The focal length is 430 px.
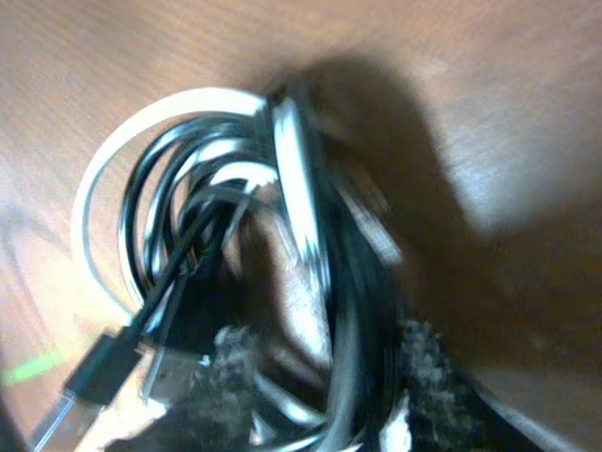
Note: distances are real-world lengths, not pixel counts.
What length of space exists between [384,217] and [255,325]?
57 millimetres

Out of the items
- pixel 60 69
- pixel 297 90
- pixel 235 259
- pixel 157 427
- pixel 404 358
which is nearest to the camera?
pixel 157 427

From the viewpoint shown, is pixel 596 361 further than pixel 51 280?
No

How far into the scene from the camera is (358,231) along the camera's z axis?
3.19 inches

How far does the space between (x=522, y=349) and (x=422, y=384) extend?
24mm

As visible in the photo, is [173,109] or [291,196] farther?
[173,109]

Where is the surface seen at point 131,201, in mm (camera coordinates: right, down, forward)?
(-51, -7, 129)

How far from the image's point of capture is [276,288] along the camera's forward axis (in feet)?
0.402

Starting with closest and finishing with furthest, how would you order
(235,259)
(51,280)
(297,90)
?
(297,90) < (235,259) < (51,280)

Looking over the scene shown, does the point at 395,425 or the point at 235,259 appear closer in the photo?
the point at 395,425

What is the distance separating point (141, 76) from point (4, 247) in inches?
7.25

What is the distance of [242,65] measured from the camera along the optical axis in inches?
4.64

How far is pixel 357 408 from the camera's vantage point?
3.11 inches

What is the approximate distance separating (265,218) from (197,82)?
4.8 centimetres

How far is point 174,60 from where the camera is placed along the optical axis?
13.6 cm

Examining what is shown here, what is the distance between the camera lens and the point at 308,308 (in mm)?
116

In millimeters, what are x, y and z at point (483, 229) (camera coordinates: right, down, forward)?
(37, 1, 83)

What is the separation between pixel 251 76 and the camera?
11.6 centimetres

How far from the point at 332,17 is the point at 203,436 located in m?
0.090

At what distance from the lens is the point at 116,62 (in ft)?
0.512

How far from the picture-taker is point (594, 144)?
6.9cm

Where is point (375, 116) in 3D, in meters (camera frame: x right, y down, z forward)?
(0.017, -0.025, 0.095)

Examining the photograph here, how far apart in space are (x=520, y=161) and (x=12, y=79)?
0.793 ft
